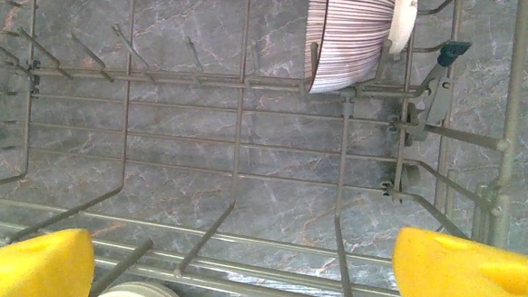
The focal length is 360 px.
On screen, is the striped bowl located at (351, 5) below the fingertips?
no
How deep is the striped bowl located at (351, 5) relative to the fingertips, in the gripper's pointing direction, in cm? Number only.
12.1
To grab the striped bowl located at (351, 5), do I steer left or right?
right
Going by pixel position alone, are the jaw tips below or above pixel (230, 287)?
above
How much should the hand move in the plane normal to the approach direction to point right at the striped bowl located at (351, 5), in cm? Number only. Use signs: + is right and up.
(5.7, 4.1)
